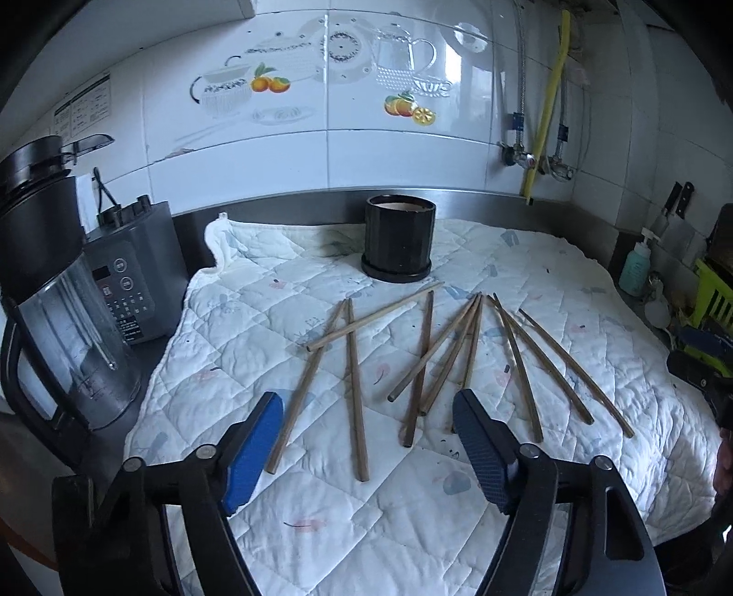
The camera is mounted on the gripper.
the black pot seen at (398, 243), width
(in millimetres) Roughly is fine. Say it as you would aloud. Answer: ninety-seven millimetres
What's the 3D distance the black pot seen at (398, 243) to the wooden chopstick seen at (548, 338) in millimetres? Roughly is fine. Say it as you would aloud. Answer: two hundred forty-one millimetres
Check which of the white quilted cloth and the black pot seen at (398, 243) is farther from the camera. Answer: the black pot
